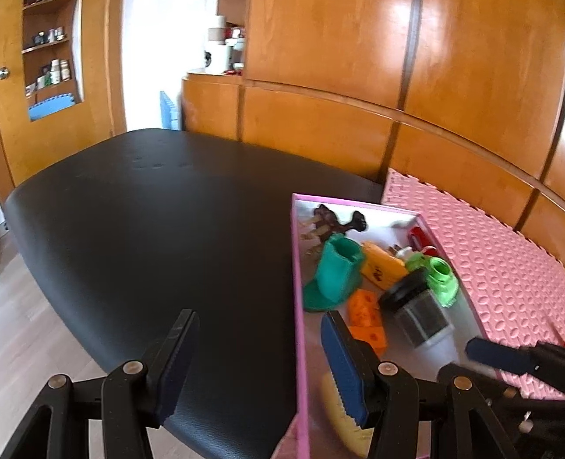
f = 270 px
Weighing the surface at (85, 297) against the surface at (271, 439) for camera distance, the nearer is the surface at (271, 439).
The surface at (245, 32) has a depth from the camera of 534 millimeters.
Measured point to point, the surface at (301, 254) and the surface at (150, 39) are 1624 millimeters apart.
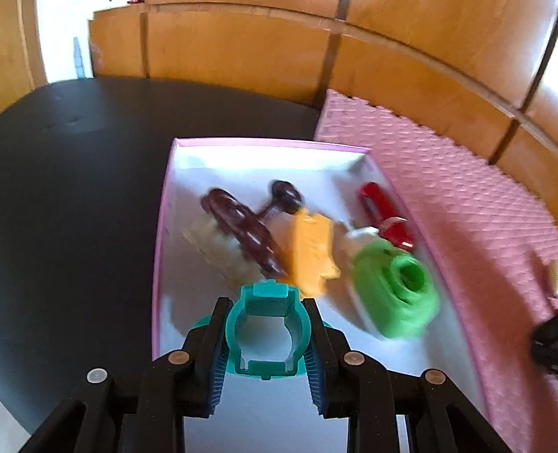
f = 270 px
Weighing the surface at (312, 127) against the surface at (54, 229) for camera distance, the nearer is the surface at (54, 229).
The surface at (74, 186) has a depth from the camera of 246 millimeters.
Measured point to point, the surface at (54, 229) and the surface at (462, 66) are 622 millimeters apart.
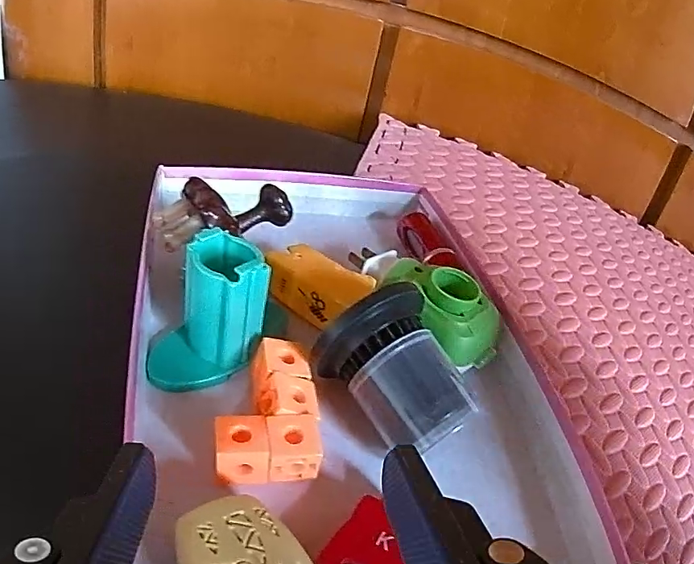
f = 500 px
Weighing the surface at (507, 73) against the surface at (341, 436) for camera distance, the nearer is the surface at (341, 436).
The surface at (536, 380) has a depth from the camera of 235 millimeters.
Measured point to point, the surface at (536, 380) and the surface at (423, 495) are 161 millimeters apart.
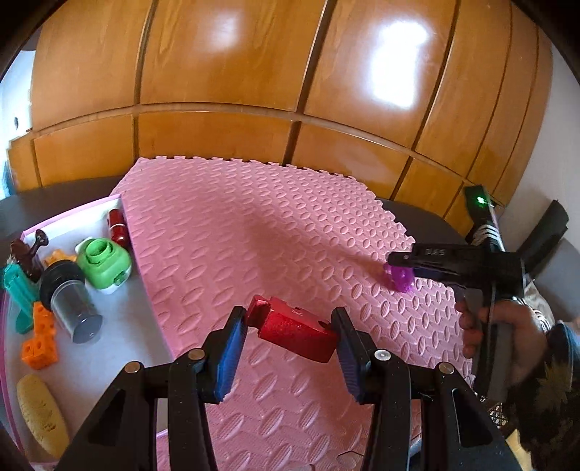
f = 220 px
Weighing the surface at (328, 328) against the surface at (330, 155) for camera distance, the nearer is the surface at (328, 328).
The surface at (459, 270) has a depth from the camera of 167 millimeters.
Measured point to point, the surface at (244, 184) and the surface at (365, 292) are 284 millimeters apart.
